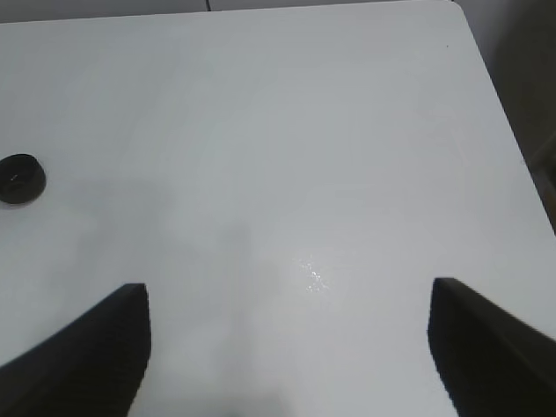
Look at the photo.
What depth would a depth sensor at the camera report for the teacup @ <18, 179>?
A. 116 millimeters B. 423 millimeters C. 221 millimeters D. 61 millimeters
B
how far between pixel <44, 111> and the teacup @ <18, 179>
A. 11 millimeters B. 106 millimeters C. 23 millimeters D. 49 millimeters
B
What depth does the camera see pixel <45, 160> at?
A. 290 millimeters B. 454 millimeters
B
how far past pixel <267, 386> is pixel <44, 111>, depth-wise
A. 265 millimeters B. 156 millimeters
B
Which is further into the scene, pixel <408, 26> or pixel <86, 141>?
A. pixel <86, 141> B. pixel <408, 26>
B
